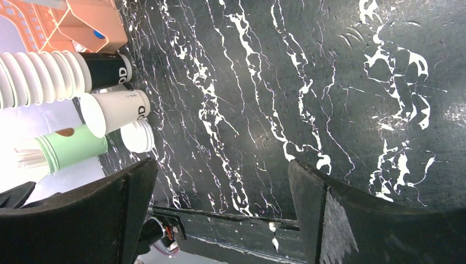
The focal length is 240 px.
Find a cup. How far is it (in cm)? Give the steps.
Location: (110, 109)
Opposite edges: (114, 92), (117, 129)
Apparent span = sqrt((117 - 114)**2 + (129 - 92)**2) = 37 px
Real span ~ 7.3 cm
Distance from the camera = focal length * real span / apparent span = 240 * 7.3 / 37 = 47.4 cm
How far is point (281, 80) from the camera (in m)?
0.32
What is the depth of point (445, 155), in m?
0.24
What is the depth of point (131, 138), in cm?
57.0
